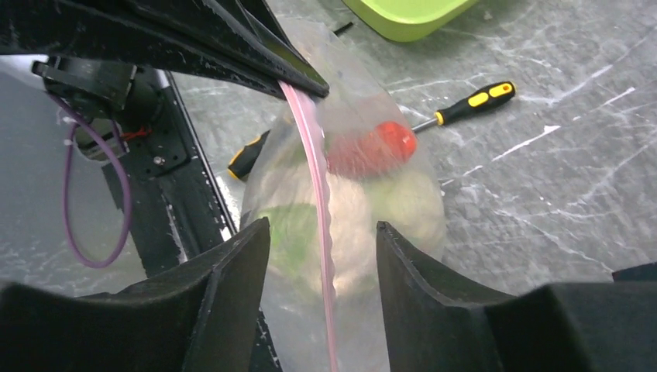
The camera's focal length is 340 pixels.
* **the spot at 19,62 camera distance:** 0.306 metres
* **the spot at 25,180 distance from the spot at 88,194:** 0.096 metres
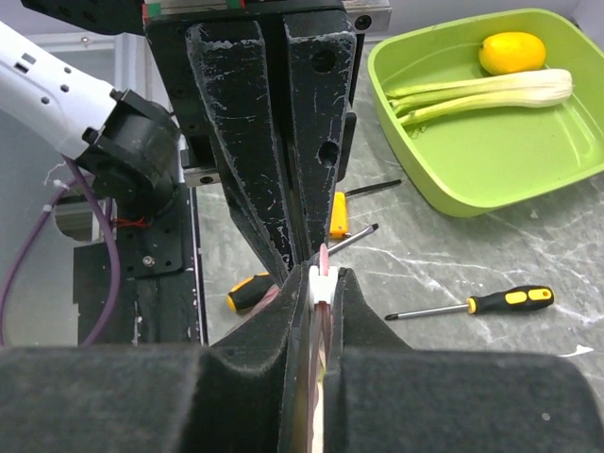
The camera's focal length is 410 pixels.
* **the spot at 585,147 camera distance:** 0.568 metres
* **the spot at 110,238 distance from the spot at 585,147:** 0.645 metres
